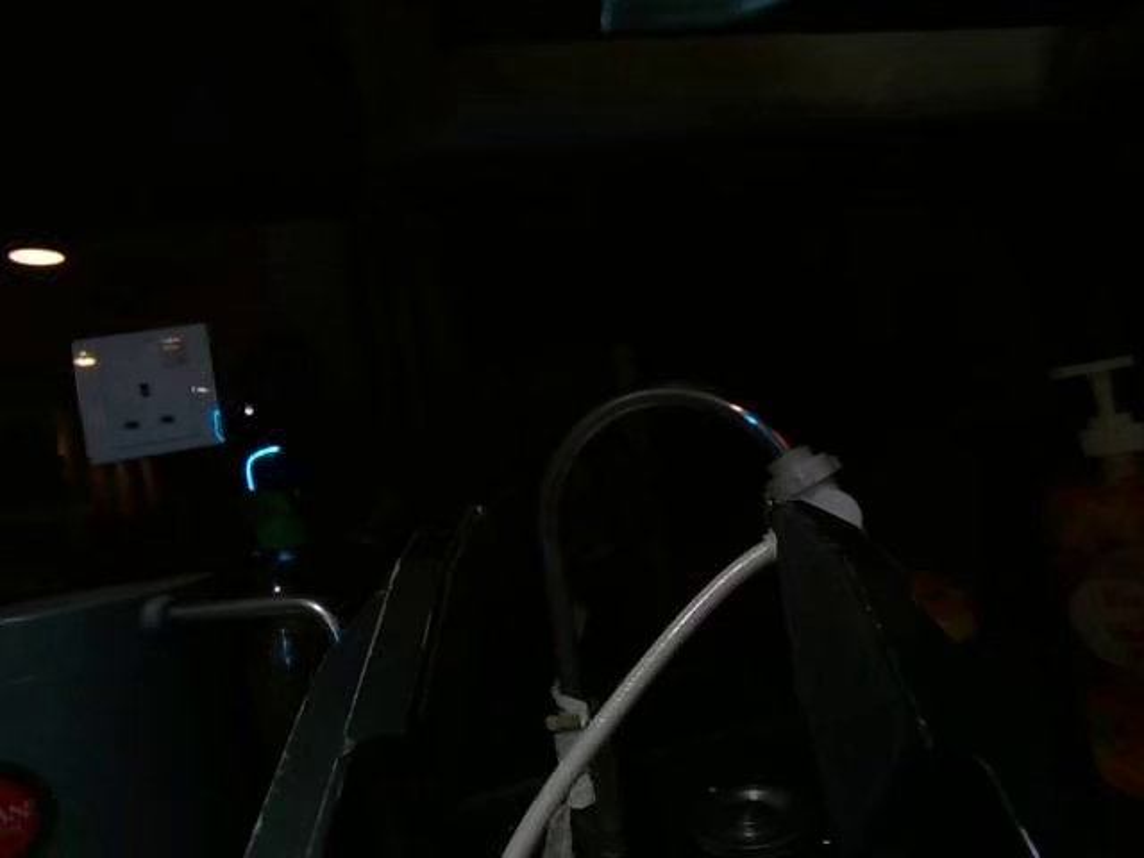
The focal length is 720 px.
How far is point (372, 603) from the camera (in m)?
0.078
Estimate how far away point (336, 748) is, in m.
0.063
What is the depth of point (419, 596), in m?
0.080
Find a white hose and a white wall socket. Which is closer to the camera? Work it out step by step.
White hose: pixel (533, 823), depth ≈ 32.2 cm
White wall socket: pixel (145, 385), depth ≈ 46.3 cm
Depths: 32.2 < 46.3
Closer: white hose
